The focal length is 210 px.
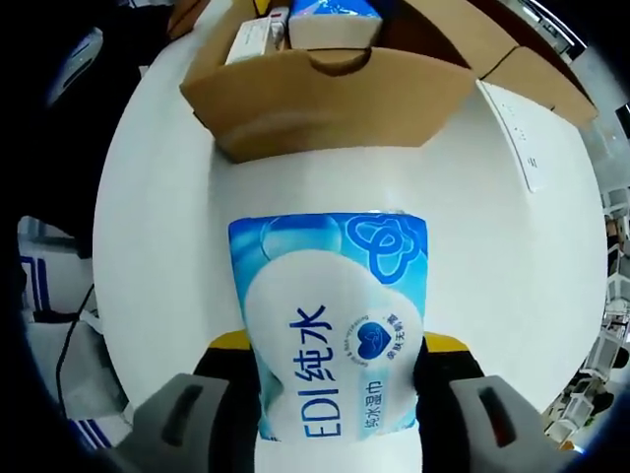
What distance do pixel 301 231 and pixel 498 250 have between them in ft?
0.595

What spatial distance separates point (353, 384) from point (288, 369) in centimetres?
2.9

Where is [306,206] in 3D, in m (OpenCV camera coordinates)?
(-0.016, -0.025, 0.148)

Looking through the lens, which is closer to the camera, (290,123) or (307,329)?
(307,329)

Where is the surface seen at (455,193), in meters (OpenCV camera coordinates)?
(0.108, -0.040, 0.151)

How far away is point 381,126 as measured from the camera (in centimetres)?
12.2

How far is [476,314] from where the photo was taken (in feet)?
0.465

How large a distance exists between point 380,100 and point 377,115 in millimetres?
16

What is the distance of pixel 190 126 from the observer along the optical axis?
15.5 centimetres

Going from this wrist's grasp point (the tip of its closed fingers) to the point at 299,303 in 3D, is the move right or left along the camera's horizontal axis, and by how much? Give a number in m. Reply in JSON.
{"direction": "left", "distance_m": 0.022}

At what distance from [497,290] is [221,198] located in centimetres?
25.7

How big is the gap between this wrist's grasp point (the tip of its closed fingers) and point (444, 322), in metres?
0.085

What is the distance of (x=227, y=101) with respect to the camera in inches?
3.09

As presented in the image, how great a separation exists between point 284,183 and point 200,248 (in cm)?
8.6

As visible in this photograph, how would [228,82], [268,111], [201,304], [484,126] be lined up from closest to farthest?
[228,82] < [268,111] < [201,304] < [484,126]

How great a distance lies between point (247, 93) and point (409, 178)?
5.12 inches

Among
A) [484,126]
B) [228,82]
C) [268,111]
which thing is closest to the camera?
[228,82]

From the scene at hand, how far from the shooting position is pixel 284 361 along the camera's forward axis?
0.075 metres

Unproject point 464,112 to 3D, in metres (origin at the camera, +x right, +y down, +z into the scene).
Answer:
(0.151, -0.142, 0.162)

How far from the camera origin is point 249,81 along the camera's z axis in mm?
70

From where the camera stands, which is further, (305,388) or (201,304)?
(201,304)

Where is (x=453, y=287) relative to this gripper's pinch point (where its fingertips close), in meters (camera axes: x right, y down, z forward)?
(0.090, -0.018, 0.016)

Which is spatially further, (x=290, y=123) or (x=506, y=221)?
(x=506, y=221)

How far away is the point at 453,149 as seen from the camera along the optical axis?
15.6 centimetres

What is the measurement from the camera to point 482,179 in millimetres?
154

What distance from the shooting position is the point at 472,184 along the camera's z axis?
6.01 inches

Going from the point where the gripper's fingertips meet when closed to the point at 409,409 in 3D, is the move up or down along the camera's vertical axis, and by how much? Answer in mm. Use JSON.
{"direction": "down", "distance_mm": 35}
